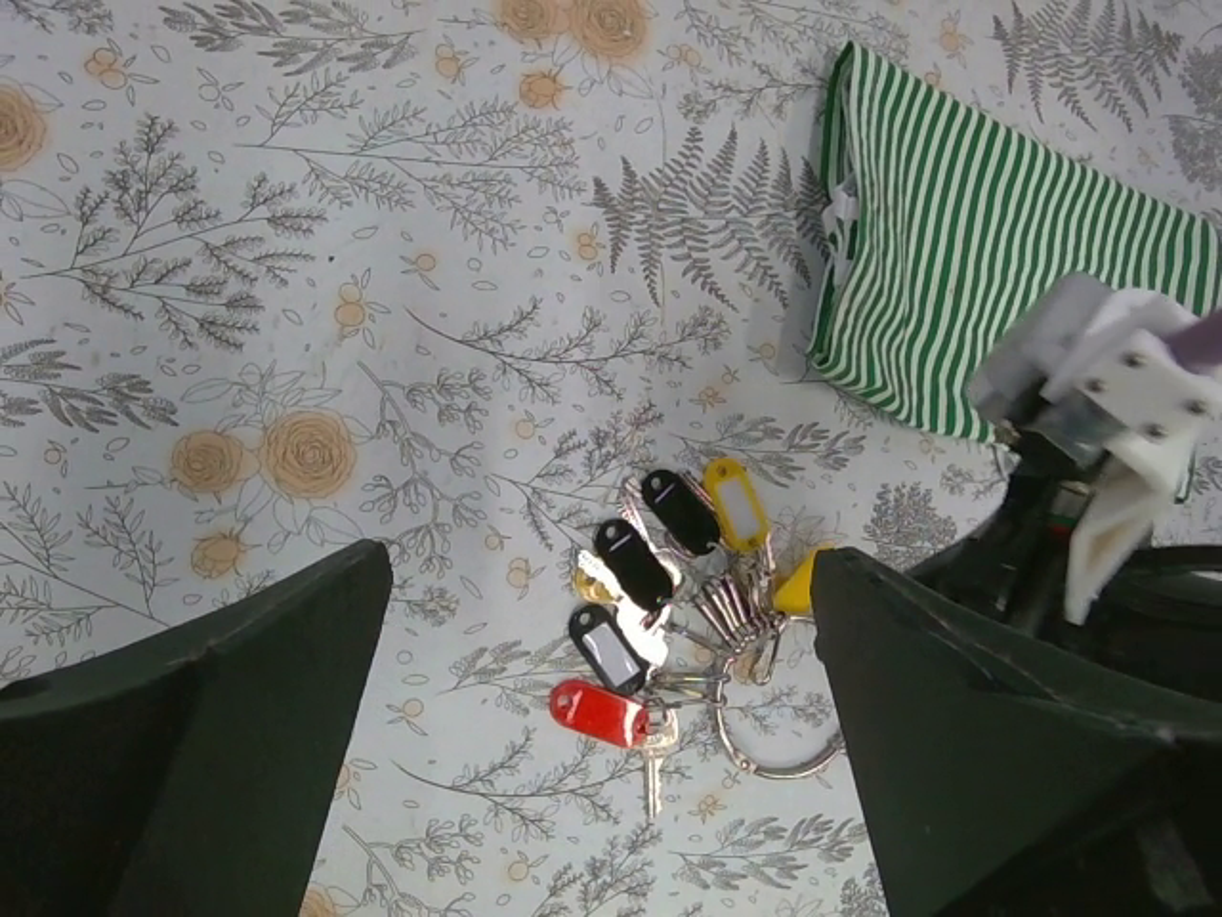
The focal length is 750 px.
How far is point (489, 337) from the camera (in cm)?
34.9
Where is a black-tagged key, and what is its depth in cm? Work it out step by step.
Pixel: (596, 635)
Edge pixels: (578, 608), (638, 692)
Size in the image = sqrt((638 - 578)^2 + (692 - 608)^2) = 103 px
Actual size ≈ 4.9 cm
Depth = focal length * actual size / size in the image = 750 * 4.9 / 103 = 35.7 cm
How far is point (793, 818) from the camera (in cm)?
37.4
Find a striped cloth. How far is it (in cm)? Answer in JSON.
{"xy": [961, 218], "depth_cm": 41.8}
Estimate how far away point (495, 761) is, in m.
0.336
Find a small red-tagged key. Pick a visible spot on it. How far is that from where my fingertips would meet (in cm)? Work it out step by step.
Where the fingertips would meet: pixel (596, 562), depth ≈ 14.9 cm
Small red-tagged key: pixel (587, 707), depth ≈ 34.7 cm
Ahead = object depth - fingertip depth = 34.7 - 14.9 = 19.8 cm
Right of the fingertips ≈ -1.0 cm
Down from the fingertips ≈ 9.3 cm
Straight-line distance = sqrt(ahead^2 + right^2 + down^2) = sqrt(19.8^2 + (-1.0)^2 + 9.3^2) = 21.9 cm
